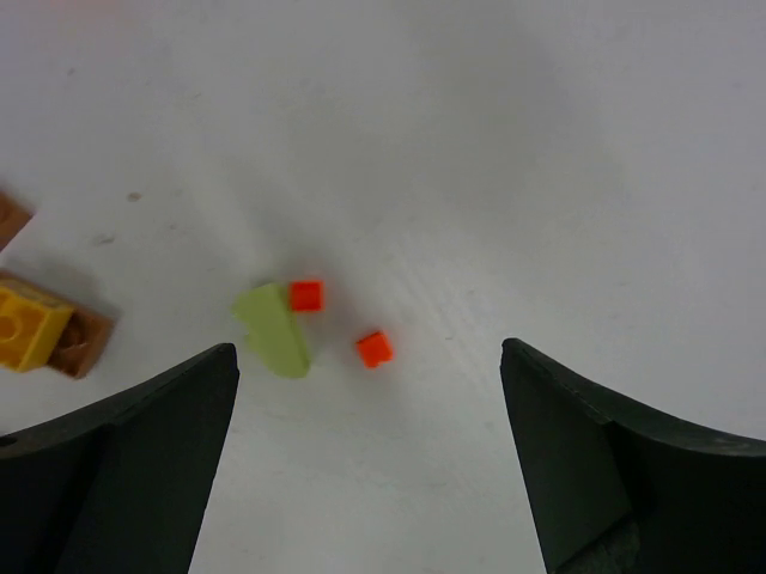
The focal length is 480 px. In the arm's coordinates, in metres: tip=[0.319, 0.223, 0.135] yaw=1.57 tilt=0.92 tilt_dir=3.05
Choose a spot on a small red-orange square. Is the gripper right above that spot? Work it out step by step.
Small red-orange square: pixel (376, 349)
Spot straight below the gripper: (352, 334)
Gap right in the image ≈ 0.012 m
Gap up in the image ≈ -0.008 m
Image right, in the arm's axes = (cos(yaw), sin(yaw)) = (cos(1.57), sin(1.57)) = (0.001, 1.000)
Image up, in the arm's axes = (-sin(yaw), cos(yaw)) = (-1.000, 0.001)
Move = gap right * image right + gap up * image up = 0.012 * (0.001, 1.000) + (-0.008) * (-1.000, 0.001) = (0.008, 0.012) m
New position = tip + move = (0.319, 0.223) + (0.008, 0.012) = (0.327, 0.235) m
Length of the move = sqrt(0.008^2 + 0.012^2) = 0.014 m
Lined up (within 0.02 m)? 0.014 < 0.02, so yes
